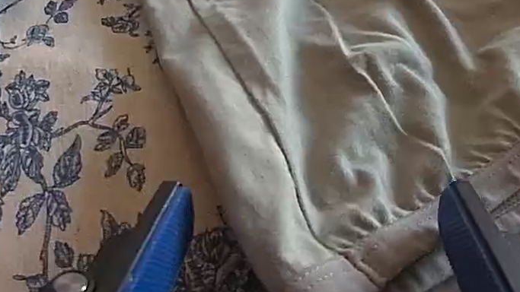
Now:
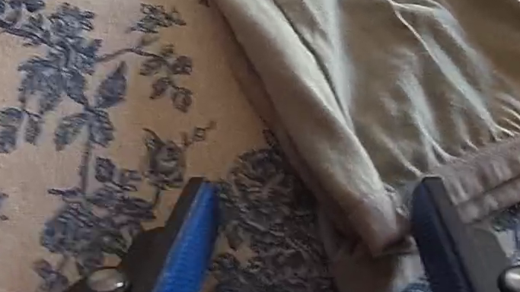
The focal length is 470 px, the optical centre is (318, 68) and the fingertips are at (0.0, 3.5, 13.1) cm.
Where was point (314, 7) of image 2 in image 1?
[266, 60]
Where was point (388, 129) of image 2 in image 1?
[341, 191]
